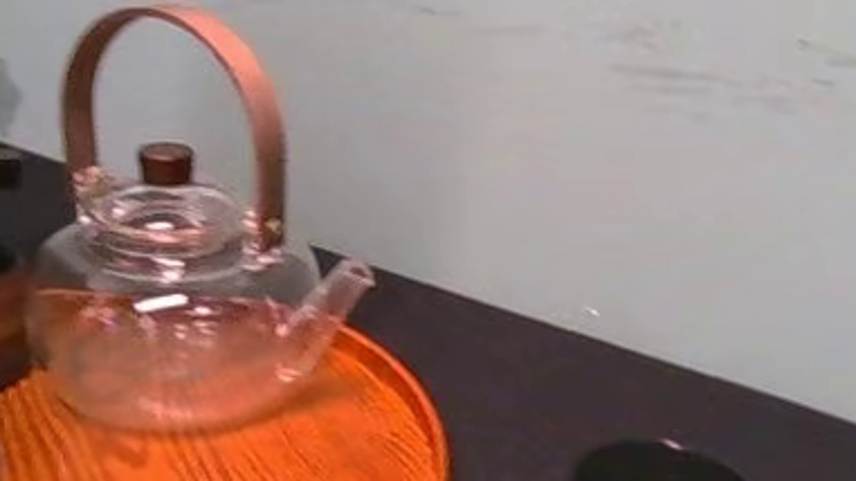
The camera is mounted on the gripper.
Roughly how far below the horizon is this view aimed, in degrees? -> 19°
